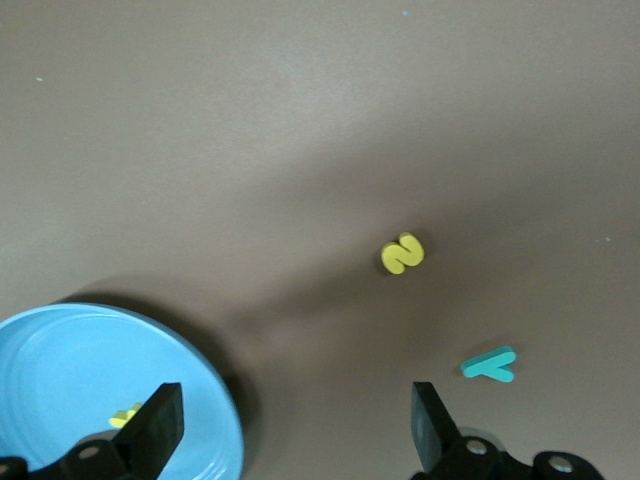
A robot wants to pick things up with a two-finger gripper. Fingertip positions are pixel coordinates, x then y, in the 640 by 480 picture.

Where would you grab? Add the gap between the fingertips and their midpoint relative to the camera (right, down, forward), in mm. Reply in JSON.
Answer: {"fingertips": [[383, 224], [419, 278]], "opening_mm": 42, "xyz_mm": [49, 5, 242]}

